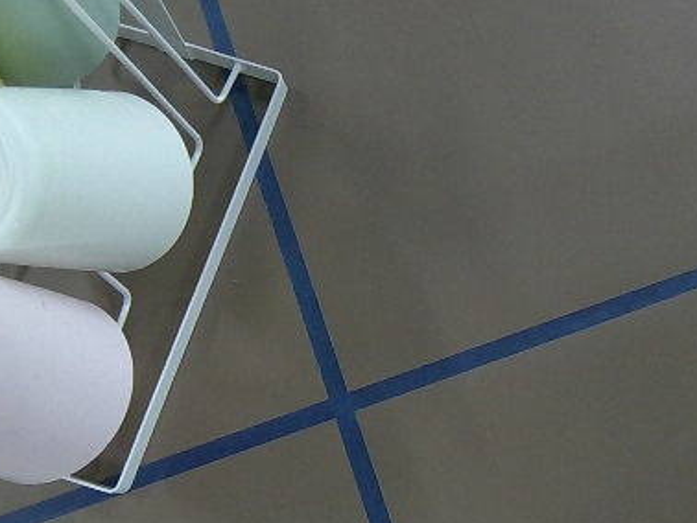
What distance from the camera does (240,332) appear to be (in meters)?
0.436

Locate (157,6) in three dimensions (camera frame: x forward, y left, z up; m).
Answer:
(0.428, 0.089, 0.121)

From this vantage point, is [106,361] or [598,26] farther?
[598,26]

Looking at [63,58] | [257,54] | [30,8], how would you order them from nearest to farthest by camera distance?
[30,8], [63,58], [257,54]

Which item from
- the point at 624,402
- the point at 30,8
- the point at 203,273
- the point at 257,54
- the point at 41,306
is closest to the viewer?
the point at 41,306

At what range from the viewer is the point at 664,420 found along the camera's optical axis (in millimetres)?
397

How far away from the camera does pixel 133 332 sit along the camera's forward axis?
1.451 feet

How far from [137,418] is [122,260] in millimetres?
110

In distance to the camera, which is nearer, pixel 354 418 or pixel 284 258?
pixel 354 418

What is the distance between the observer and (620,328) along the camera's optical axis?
16.21 inches

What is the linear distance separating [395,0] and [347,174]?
0.336ft

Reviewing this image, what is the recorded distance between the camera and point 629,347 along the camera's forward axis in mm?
409

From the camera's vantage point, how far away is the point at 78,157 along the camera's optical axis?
0.313 m

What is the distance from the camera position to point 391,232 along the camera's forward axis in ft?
1.445

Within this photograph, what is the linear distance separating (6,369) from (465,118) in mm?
261

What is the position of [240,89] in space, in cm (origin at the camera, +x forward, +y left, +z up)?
(47.2, 5.6, 9.1)

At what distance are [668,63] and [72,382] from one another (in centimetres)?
33.2

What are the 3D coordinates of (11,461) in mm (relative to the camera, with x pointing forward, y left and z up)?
(314, 118, -71)

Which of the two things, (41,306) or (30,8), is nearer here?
(41,306)

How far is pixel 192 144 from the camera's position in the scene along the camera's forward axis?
0.466 m

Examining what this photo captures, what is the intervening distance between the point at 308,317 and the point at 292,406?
4.5 centimetres

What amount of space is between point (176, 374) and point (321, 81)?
0.171 meters

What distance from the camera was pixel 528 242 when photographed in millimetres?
430
